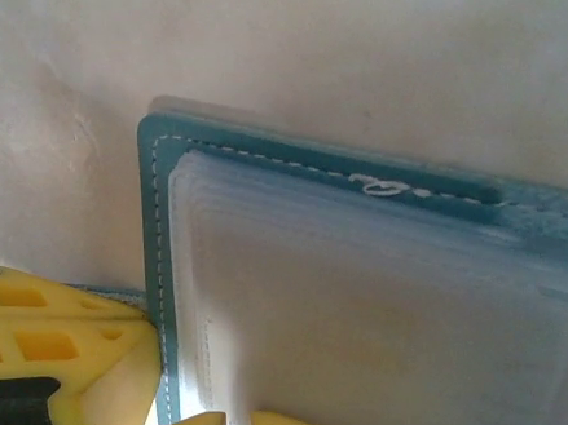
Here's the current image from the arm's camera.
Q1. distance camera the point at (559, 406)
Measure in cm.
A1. 6.5cm

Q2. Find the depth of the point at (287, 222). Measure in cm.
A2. 7.5cm

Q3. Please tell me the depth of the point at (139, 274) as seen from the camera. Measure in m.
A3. 0.107m

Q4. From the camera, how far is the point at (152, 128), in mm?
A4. 89mm

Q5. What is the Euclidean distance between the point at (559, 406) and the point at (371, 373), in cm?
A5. 2.4cm

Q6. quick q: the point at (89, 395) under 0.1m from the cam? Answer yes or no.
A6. yes

